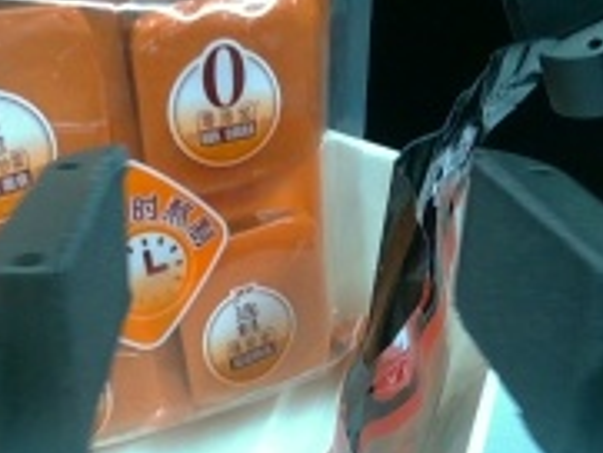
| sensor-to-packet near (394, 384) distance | 17.7 centimeters |
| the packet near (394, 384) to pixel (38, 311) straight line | 11.3 centimeters |
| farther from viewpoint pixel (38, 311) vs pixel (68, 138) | pixel (68, 138) |
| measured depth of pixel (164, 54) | 19.9 centimeters |
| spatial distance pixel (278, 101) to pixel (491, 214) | 12.8 centimeters |
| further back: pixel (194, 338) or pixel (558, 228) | pixel (194, 338) |
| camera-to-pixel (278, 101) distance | 22.1 centimeters |
